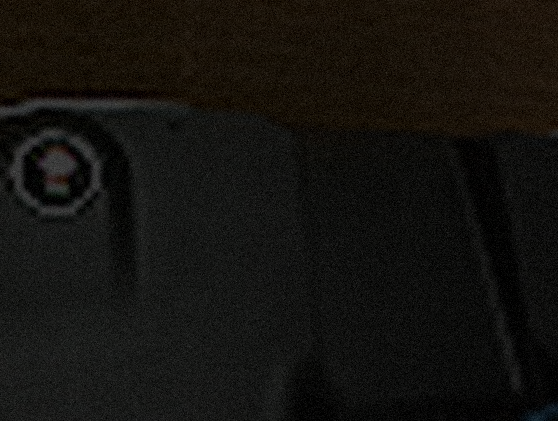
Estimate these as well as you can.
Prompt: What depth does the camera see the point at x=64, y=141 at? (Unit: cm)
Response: I'd estimate 47.0 cm.

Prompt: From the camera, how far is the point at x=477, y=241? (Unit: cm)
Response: I'd say 60.6 cm.

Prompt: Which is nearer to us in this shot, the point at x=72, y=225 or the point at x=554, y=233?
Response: It's the point at x=72, y=225.

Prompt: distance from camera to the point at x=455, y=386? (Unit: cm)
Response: I'd say 54.4 cm.

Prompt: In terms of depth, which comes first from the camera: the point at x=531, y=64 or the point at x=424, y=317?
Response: the point at x=424, y=317

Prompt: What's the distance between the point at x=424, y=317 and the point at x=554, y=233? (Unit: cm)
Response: approx 14.4 cm

